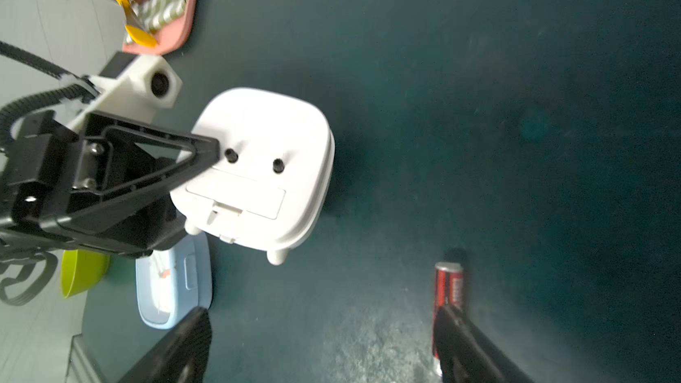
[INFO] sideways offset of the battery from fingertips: Right: 69mm
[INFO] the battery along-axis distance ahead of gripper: 43mm
